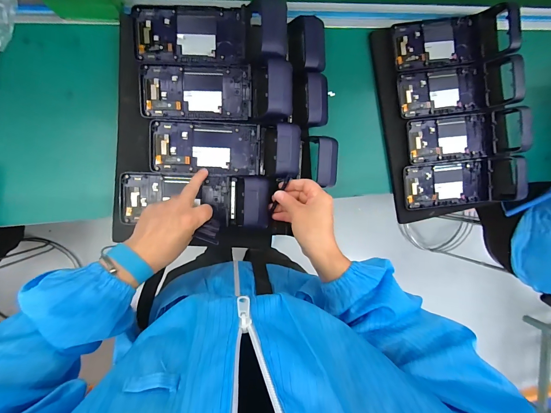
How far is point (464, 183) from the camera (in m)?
0.48
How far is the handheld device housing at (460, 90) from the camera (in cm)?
49.2
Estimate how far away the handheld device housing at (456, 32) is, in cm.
48.5
